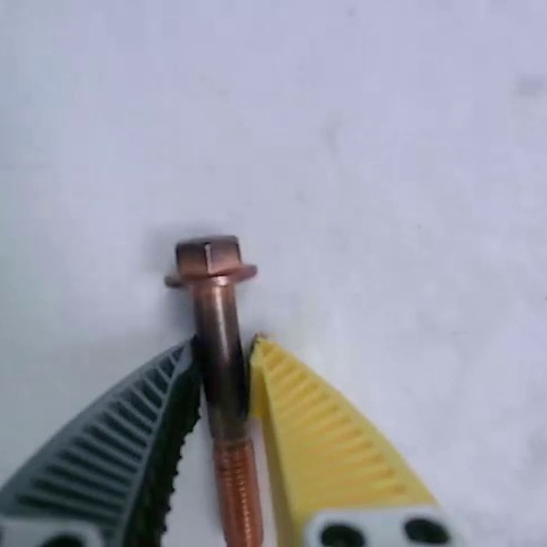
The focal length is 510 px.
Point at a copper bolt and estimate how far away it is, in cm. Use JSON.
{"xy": [214, 309], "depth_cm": 10.6}
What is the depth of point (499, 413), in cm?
11.0
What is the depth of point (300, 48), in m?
0.107
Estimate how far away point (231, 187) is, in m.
0.112
